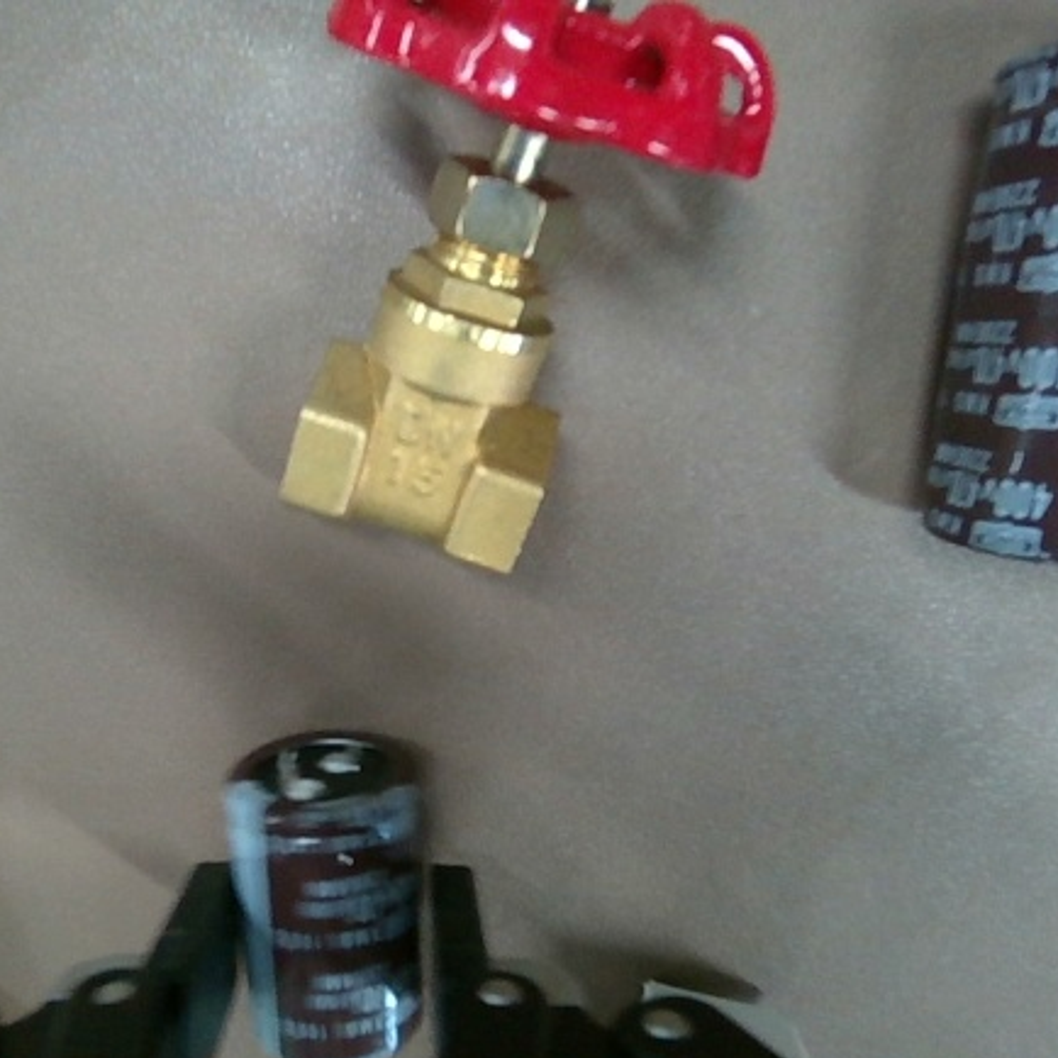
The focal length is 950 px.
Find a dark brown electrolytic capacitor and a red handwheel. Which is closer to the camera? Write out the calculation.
Dark brown electrolytic capacitor: pixel (327, 898), depth ≈ 13.9 cm
Red handwheel: pixel (557, 74), depth ≈ 9.0 cm
Compare the depths: 9.0 < 13.9
Closer to the camera: red handwheel
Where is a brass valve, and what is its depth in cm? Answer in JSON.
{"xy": [432, 440], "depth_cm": 12.4}
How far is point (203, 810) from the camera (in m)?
0.17
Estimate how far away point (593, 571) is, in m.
0.15
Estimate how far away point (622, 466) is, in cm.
14.6
